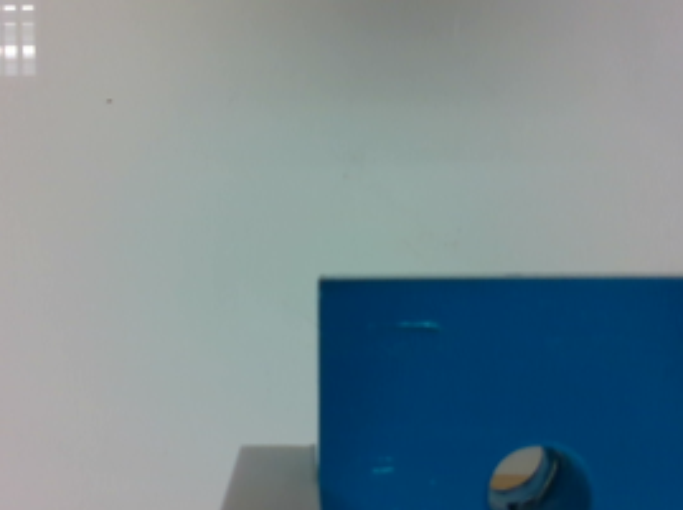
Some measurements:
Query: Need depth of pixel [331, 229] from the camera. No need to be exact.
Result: 290mm.
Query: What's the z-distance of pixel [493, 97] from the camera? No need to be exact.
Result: 290mm.
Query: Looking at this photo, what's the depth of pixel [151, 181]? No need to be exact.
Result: 289mm.
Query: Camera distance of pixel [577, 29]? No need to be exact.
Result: 291mm.
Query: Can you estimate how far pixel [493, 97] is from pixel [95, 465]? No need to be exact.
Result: 202mm.
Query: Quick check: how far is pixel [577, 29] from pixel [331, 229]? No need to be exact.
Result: 117mm.
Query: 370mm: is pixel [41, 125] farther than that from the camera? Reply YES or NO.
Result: NO.
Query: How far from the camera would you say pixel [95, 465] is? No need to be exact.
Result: 290mm.
